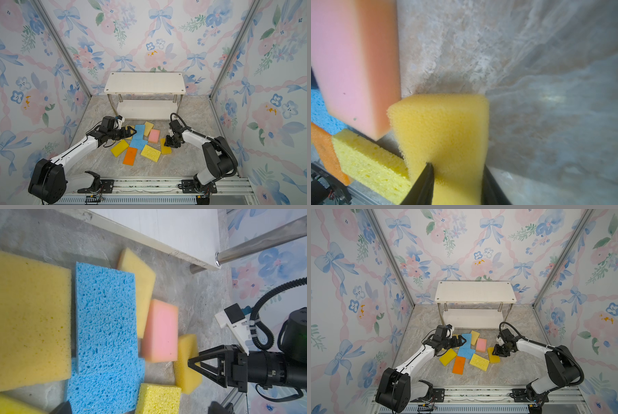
Would the gripper have to move left or right to meet the small label at column 273, row 372?
Answer: right
Is the small label at column 273, row 372 still farther away than 20 centimeters along the line the tool tip is pointing? True or false?
Answer: false
